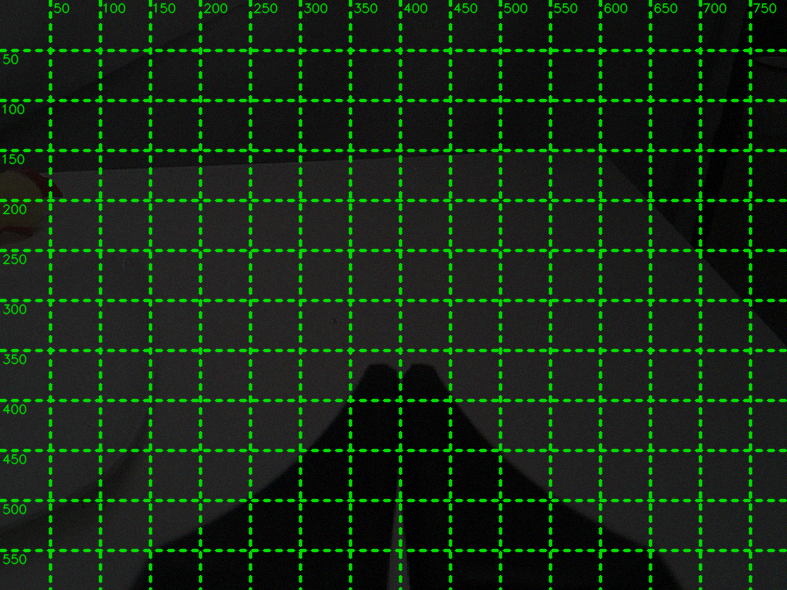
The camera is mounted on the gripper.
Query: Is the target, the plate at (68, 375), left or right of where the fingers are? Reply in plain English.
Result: From the hand's current position, the plate at (68, 375) is to the left.
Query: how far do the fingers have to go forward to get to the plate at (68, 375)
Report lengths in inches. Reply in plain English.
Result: The approach-axis offset between the TCP and the plate at (68, 375) is 9.4 inches.
